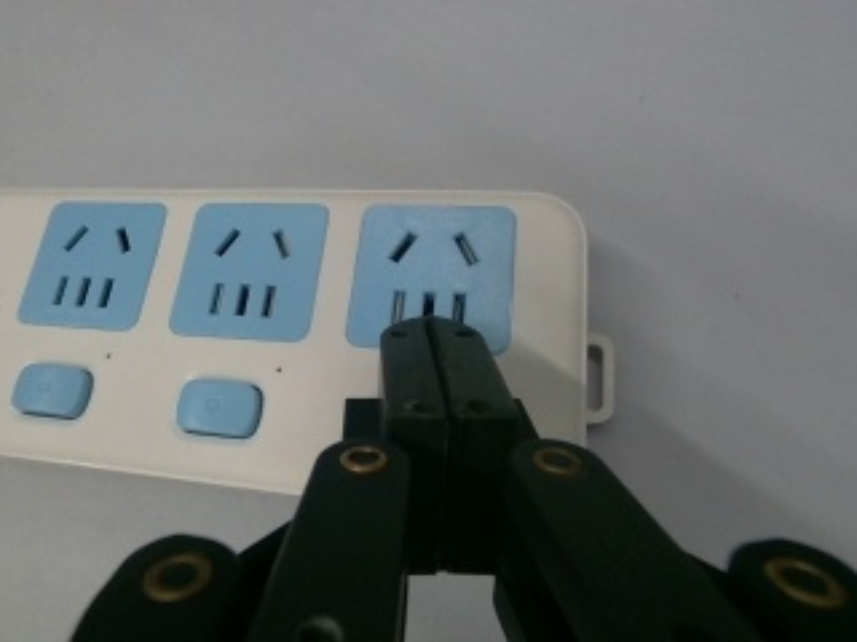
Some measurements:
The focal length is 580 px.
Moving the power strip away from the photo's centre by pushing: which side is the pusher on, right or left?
right

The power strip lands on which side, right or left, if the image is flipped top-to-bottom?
left

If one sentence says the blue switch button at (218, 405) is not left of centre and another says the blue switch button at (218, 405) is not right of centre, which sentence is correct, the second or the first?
the second

